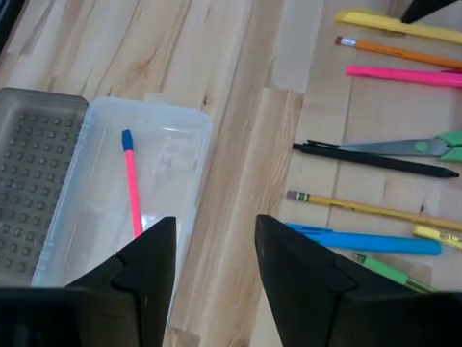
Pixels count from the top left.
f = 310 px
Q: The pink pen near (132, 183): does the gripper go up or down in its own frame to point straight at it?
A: down
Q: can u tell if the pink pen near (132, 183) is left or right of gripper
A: left
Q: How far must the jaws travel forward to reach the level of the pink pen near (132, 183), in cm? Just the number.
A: 21
